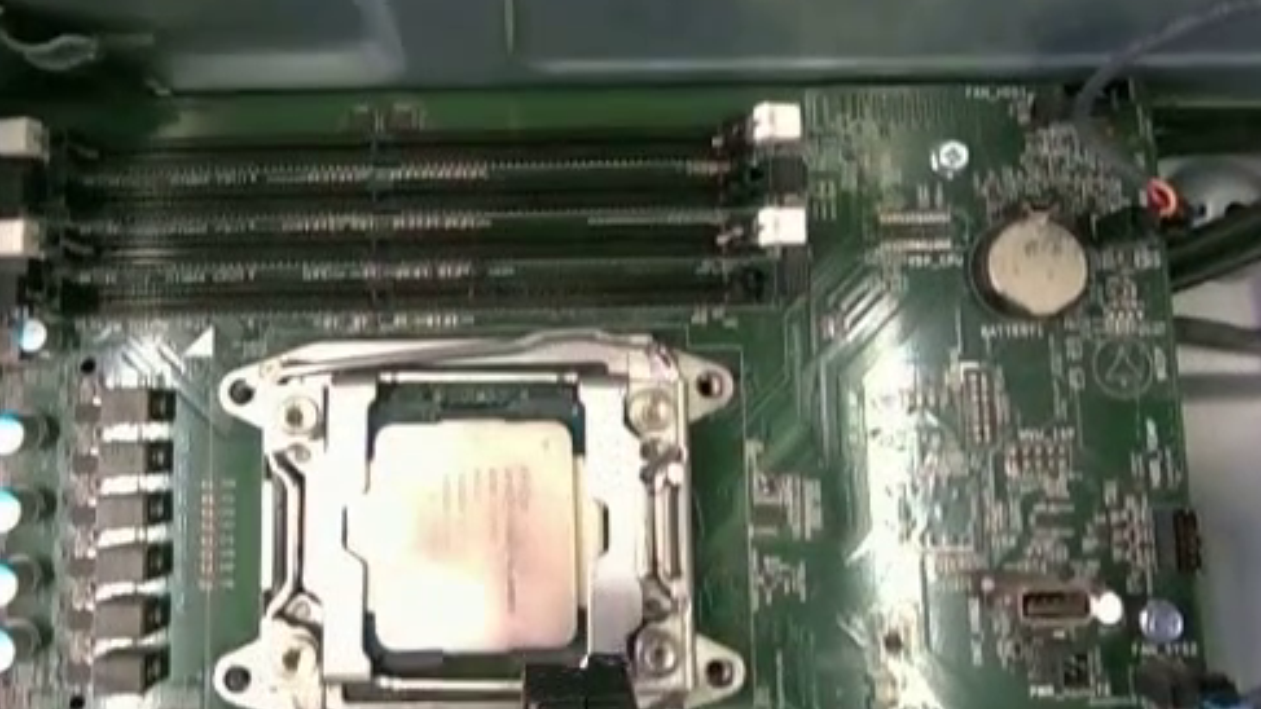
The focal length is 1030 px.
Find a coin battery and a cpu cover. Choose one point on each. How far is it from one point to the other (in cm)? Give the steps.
Coin battery: pixel (1039, 265), depth: about 20.4 cm
Cpu cover: pixel (664, 505), depth: about 19.8 cm
Offset in the image plane: about 8.9 cm
Depth offset = 20.4 - 19.8 = 0.6 cm
Straight-line distance = sqrt(offset in the image plane^2 + depth offset^2) = sqrt(8.9^2 + 0.6^2) = 8.9 cm
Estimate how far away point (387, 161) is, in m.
0.212
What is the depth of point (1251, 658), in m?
0.213
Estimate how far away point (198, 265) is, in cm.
20.9
